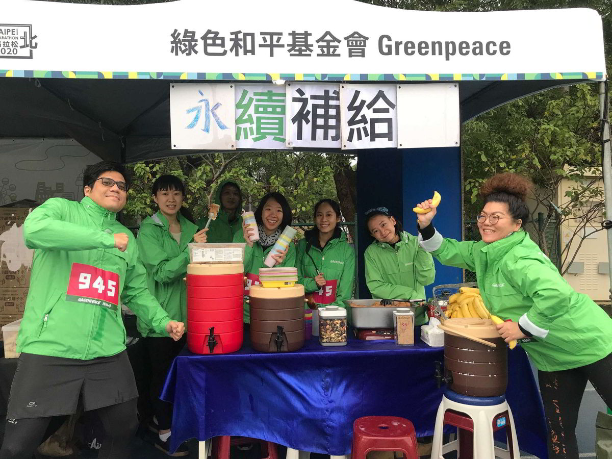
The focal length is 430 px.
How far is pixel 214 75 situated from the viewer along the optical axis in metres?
2.39

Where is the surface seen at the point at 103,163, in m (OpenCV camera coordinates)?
(-1.02, -0.33, 2.18)

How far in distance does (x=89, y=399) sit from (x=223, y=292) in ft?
2.60

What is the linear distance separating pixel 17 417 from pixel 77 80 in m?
2.22

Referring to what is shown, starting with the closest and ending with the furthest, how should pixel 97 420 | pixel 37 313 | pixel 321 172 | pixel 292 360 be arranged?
1. pixel 37 313
2. pixel 292 360
3. pixel 97 420
4. pixel 321 172

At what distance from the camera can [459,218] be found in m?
4.19

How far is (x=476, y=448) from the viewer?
2162 millimetres

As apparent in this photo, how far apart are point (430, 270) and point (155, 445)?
7.71 ft

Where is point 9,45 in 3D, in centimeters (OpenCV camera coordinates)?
(-155, -96, 226)

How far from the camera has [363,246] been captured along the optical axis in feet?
16.0

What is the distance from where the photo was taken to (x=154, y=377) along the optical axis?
3.10 meters

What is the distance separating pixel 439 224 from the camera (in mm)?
4180

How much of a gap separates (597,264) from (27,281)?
10.4 meters

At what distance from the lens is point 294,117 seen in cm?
252

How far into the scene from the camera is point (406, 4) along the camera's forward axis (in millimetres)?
7207

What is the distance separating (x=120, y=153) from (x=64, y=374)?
10.4 ft

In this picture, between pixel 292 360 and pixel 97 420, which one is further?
pixel 97 420

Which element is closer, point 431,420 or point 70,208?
point 70,208

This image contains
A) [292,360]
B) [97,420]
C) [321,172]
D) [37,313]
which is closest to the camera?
[37,313]

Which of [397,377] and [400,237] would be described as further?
[400,237]

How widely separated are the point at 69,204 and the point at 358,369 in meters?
1.76

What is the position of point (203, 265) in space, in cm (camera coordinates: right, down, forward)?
(-56, 20, 236)

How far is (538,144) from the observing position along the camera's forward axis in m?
6.78
